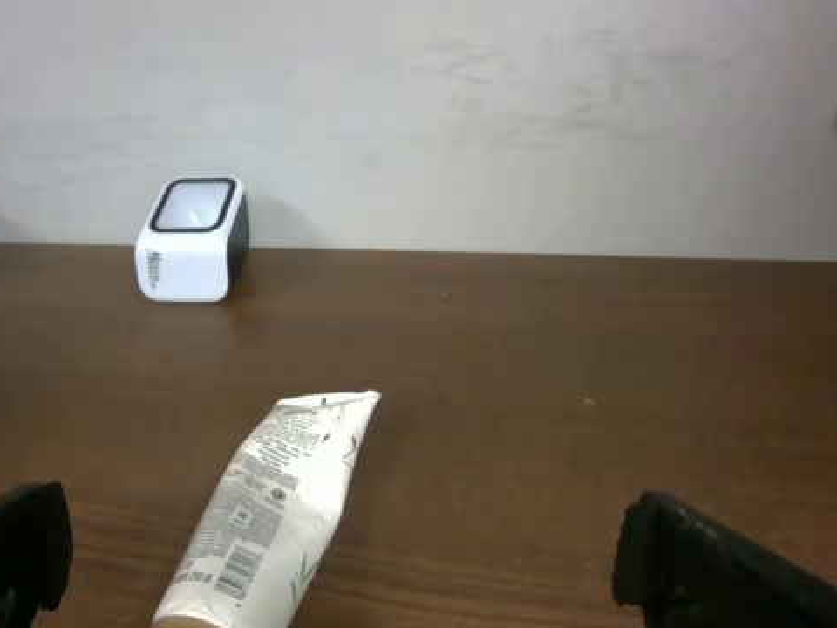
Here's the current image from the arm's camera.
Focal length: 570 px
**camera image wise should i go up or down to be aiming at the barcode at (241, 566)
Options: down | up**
down

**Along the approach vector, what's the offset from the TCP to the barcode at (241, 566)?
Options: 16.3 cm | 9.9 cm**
9.9 cm

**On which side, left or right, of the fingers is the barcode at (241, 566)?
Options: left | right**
left

